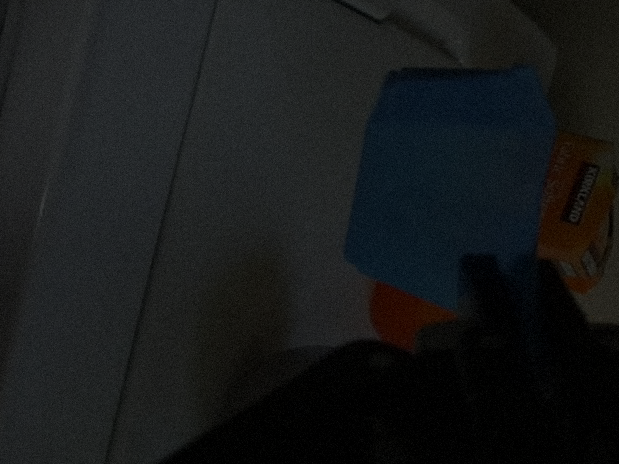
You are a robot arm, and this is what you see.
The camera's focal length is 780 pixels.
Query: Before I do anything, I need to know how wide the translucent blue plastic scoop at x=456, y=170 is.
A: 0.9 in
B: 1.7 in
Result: B
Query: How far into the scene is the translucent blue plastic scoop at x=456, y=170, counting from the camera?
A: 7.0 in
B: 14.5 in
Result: A
